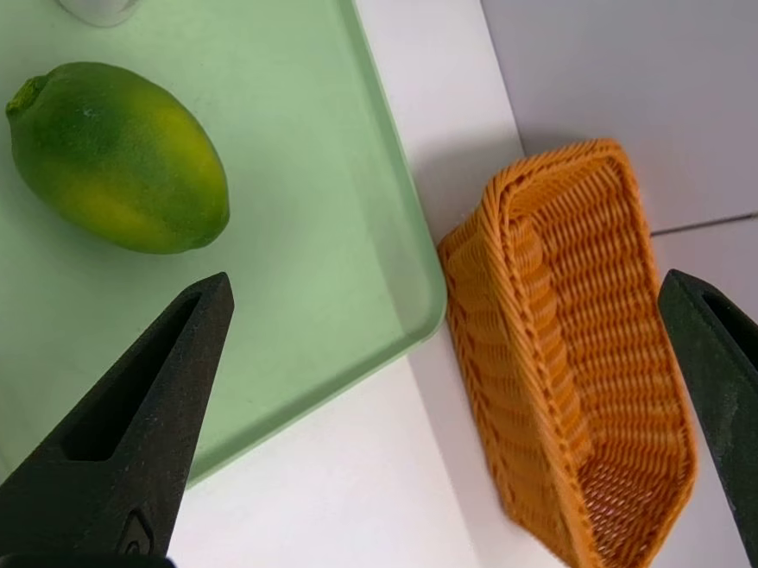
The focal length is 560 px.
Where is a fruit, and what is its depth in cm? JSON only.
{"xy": [112, 149], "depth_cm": 20.0}
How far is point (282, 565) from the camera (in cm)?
29.5
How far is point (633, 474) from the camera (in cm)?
47.0
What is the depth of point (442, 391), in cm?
39.3
